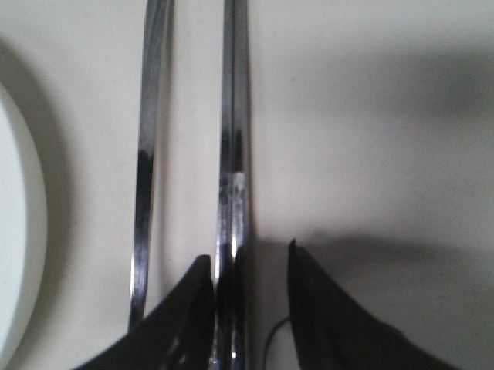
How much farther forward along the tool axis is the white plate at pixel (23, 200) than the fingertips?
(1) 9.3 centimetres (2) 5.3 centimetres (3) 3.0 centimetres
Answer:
3
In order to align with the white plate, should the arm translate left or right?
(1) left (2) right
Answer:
1
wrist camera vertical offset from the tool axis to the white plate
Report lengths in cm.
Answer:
up 1.3 centimetres
